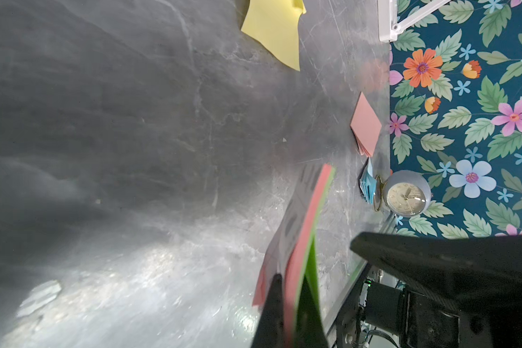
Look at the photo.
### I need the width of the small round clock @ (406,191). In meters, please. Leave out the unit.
0.089

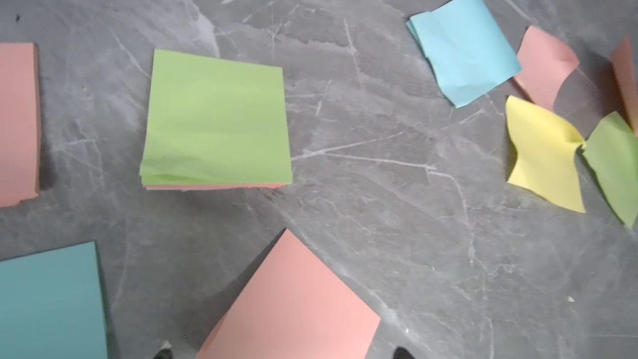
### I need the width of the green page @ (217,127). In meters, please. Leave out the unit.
0.075

